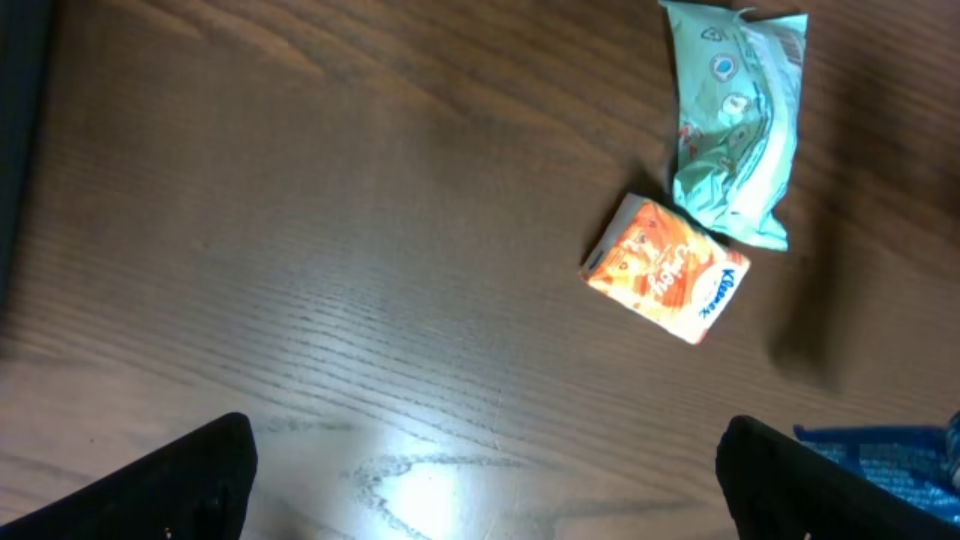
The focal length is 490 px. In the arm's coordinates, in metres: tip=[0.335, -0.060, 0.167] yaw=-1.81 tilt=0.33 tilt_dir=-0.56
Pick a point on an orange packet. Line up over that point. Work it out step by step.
Orange packet: at (657, 264)
Spot straight below the gripper: (448, 286)
Gap right in the picture: about 0.104 m
Gap up in the picture: about 0.016 m
Picture right, in the arm's axes = (cos(yaw), sin(yaw)) = (cos(-1.81), sin(-1.81)) = (-0.237, -0.972)
Picture up, in the arm's axes = (-sin(yaw), cos(yaw)) = (0.972, -0.237)
Move = gap right * picture right + gap up * picture up = 0.104 * (-0.237, -0.972) + 0.016 * (0.972, -0.237) = (-0.009, -0.105) m
New position = tip + move = (0.335, -0.060) + (-0.009, -0.105) = (0.326, -0.165) m
Distance to move = sqrt((-0.009)^2 + (-0.105)^2) = 0.105 m
Lined up already (within 0.02 m)? 0.105 >= 0.02, so no
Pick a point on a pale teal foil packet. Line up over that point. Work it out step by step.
Pale teal foil packet: at (738, 54)
Spot straight below the gripper: (448, 286)
Gap right in the picture: about 0.135 m
Gap up in the picture: about 0.117 m
Picture right, in the arm's axes = (cos(yaw), sin(yaw)) = (cos(-1.81), sin(-1.81)) = (-0.237, -0.972)
Picture up, in the arm's axes = (-sin(yaw), cos(yaw)) = (0.972, -0.237)
Move = gap right * picture right + gap up * picture up = 0.135 * (-0.237, -0.972) + 0.117 * (0.972, -0.237) = (0.082, -0.159) m
New position = tip + move = (0.335, -0.060) + (0.082, -0.159) = (0.417, -0.219) m
Distance to move = sqrt(0.082^2 + (-0.159)^2) = 0.179 m
Lined up already (within 0.02 m)? 0.179 >= 0.02, so no
